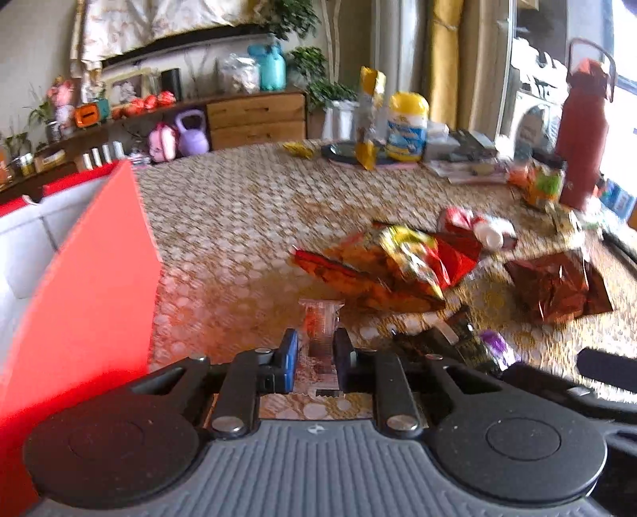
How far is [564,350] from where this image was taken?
16.4 centimetres

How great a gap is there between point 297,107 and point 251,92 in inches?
9.92

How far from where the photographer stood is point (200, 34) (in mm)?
1159

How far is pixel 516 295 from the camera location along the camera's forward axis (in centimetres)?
21.3

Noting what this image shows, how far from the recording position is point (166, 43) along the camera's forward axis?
1.142 m

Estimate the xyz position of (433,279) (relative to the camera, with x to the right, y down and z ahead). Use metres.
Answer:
(0.066, 0.008, 0.159)

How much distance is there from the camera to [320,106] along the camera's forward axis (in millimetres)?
1359

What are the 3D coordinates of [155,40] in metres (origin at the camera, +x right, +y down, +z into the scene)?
(-0.879, -1.232, 1.106)

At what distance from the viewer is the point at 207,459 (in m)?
0.046

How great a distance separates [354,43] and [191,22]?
89.4 centimetres

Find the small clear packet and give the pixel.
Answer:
(321, 326)

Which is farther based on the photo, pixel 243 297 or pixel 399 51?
pixel 399 51

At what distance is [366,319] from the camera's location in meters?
0.200

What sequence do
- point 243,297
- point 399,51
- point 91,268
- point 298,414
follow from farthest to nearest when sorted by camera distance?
point 399,51 > point 243,297 > point 298,414 > point 91,268

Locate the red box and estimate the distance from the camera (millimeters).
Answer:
[92, 259], 111 millimeters

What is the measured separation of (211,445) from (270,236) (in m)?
0.239

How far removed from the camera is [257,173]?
1.329ft

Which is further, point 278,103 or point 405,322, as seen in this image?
point 278,103

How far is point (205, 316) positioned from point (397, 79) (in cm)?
154.4
